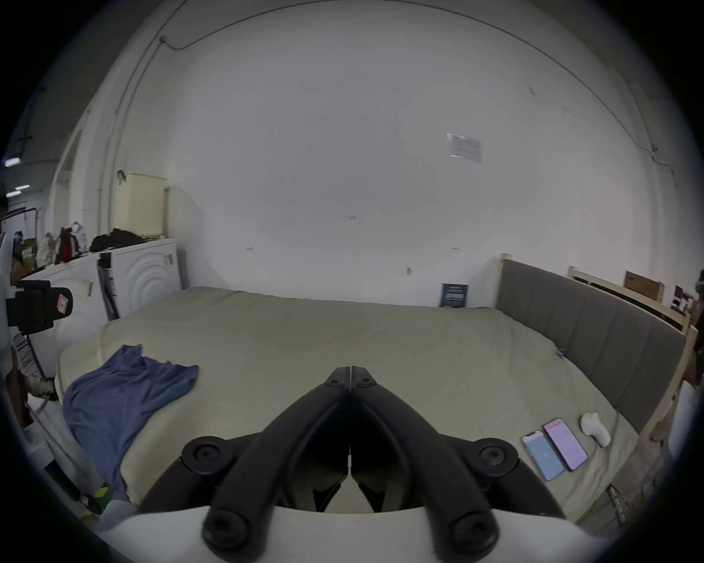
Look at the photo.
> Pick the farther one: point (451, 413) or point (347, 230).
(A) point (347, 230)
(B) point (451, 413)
A
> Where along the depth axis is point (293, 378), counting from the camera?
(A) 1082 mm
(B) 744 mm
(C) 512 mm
C
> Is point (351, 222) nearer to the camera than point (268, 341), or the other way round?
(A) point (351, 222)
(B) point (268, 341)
B
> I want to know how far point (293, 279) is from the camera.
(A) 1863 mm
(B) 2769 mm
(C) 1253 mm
C
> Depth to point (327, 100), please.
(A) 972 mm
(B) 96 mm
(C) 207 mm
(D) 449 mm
A
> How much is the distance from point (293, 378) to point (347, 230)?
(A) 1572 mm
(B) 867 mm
B
